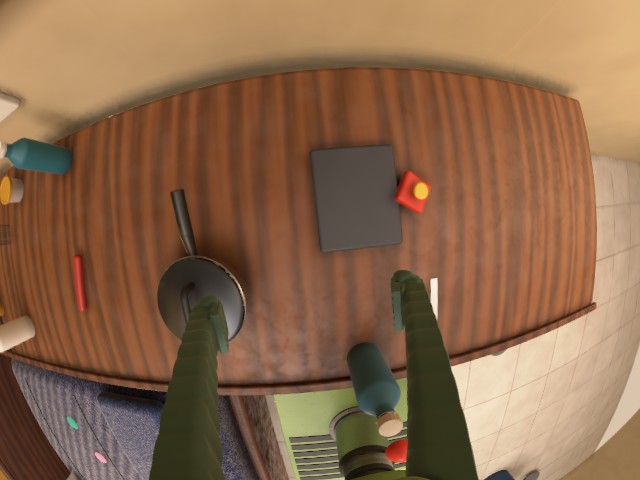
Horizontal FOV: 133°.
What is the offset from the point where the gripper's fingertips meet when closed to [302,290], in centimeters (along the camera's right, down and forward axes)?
(-1.9, 3.0, 23.6)

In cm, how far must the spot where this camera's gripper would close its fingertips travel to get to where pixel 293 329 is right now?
26.5

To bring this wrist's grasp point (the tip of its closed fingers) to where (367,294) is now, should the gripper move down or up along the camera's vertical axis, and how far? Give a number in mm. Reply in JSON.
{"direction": "down", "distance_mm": 39}

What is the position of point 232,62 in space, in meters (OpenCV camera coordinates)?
(-0.161, -0.327, 0.416)

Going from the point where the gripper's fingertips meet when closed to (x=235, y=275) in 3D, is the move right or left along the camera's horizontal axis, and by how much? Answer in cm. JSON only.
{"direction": "left", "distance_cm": 12.2}

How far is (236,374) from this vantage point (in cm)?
47.3

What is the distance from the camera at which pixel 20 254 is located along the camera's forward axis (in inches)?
16.98

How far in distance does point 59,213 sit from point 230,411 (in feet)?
2.754

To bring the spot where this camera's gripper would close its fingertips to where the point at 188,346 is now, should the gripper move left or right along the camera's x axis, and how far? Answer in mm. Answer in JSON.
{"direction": "left", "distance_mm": 64}

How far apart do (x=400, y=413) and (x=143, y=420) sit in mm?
845

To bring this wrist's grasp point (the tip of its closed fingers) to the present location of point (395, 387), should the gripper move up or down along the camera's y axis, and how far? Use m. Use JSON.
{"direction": "down", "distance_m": 0.151}

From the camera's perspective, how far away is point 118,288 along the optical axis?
45.1cm

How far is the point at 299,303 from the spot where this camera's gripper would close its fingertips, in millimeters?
245

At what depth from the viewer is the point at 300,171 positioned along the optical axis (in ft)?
1.462

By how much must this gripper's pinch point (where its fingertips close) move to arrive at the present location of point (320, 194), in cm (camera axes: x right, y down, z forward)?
(1.1, -12.8, 20.6)

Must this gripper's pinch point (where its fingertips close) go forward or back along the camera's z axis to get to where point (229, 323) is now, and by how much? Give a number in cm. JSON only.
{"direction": "forward", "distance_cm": 16.4}

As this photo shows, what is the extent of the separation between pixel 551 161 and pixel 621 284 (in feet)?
7.947

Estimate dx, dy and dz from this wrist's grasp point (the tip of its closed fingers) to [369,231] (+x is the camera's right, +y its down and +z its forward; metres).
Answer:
(0.090, -0.070, 0.213)

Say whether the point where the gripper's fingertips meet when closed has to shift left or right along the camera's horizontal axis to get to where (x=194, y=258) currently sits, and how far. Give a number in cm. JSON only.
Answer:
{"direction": "left", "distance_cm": 18.0}

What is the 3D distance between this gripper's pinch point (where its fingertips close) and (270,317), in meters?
0.263
